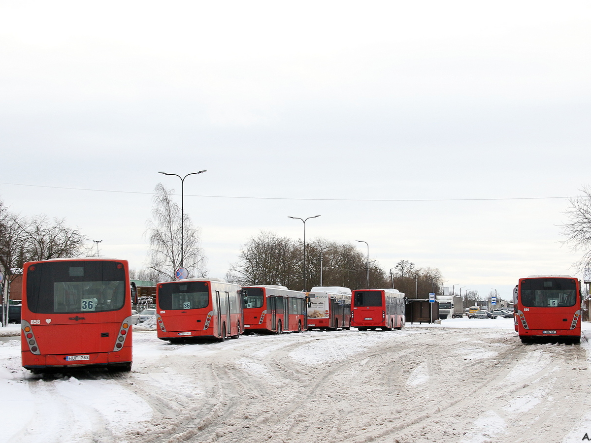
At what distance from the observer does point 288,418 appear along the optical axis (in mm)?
9353

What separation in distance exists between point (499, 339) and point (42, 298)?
20.0 m

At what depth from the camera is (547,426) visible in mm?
8547

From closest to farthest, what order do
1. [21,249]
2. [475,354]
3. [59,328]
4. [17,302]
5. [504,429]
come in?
[504,429] < [59,328] < [475,354] < [21,249] < [17,302]

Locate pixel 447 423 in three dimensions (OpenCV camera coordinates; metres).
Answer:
(1.98, 2.63, 8.86)

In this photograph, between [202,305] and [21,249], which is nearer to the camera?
[202,305]

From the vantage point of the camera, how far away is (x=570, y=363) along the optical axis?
56.2 ft

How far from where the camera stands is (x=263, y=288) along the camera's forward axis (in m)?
35.2

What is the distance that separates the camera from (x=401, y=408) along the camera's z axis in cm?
1005

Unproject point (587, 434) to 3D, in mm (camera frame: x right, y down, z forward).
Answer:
(3421, 2493, 7923)

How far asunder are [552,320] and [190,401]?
18.1m

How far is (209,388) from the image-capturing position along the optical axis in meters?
12.5

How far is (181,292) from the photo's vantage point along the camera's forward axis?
1033 inches

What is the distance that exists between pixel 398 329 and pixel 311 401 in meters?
37.4

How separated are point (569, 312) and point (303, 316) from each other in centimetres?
2079

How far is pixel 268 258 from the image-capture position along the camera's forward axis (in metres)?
74.8

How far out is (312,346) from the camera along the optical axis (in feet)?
74.9

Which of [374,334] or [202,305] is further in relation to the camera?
[374,334]

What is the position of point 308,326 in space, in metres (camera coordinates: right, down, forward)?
(0.92, 7.37, 47.65)

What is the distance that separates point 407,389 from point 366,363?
505 cm

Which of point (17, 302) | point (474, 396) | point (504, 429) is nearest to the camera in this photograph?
point (504, 429)

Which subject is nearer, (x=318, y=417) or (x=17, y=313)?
(x=318, y=417)

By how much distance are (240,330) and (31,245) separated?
20.6 metres
